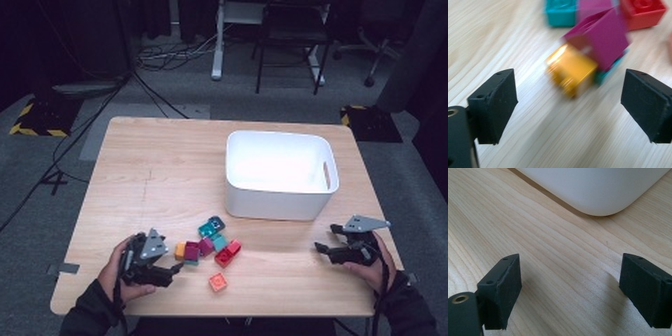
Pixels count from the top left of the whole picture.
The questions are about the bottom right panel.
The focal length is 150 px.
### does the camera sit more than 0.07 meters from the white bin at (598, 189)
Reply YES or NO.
YES

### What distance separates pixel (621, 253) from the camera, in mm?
~119 millimeters

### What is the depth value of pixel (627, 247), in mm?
~122 millimeters

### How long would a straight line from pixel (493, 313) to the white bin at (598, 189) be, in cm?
~10.0 centimeters

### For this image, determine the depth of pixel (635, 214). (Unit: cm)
~14.1 centimeters

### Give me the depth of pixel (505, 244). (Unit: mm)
~120 millimeters

